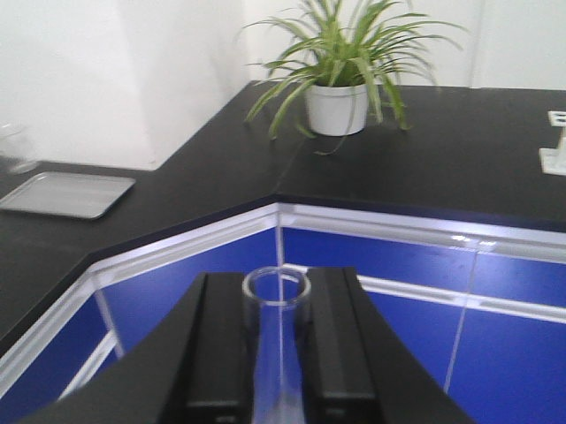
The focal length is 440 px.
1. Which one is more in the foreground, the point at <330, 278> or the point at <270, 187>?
The point at <330, 278>
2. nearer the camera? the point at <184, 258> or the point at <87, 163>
The point at <184, 258>
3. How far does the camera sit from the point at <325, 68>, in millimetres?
Around 1002 millimetres
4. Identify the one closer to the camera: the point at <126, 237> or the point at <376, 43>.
The point at <126, 237>
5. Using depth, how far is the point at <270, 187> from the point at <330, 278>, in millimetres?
Around 775 millimetres
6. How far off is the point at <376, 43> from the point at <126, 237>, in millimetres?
Around 713 millimetres
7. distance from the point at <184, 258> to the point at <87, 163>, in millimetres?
Around 358 millimetres
